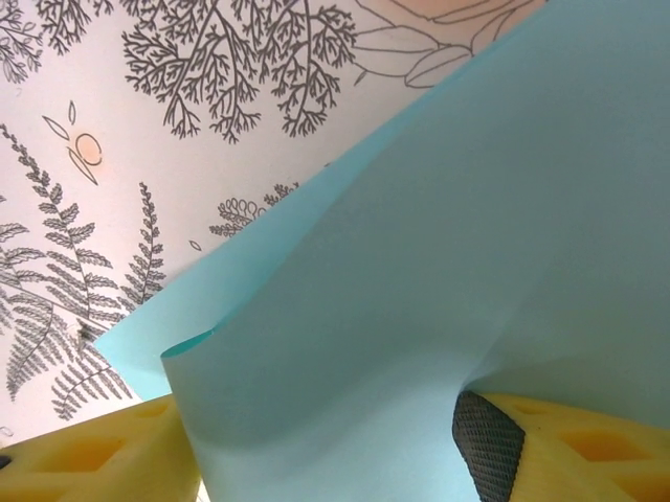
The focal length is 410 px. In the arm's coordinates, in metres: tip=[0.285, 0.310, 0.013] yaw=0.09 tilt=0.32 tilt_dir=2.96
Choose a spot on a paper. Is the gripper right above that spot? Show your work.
Paper: at (492, 256)
Going straight down, the gripper lands at: (343, 404)
Error right in the picture ~ 0.027 m
Error up in the picture ~ 0.038 m
Picture right, in the arm's axes = (cos(yaw), sin(yaw)) = (cos(0.09), sin(0.09)) = (0.996, 0.090)
Picture up, in the arm's axes = (-sin(yaw), cos(yaw)) = (-0.090, 0.996)
Move = error right * picture right + error up * picture up = 0.027 * (0.996, 0.090) + 0.038 * (-0.090, 0.996) = (0.023, 0.040) m
Target = tip + move = (0.285, 0.310) + (0.023, 0.040) = (0.308, 0.350) m
Length of the move = sqrt(0.023**2 + 0.040**2) = 0.046 m
Lined up (within 0.02 m)? 0.046 >= 0.02, so no
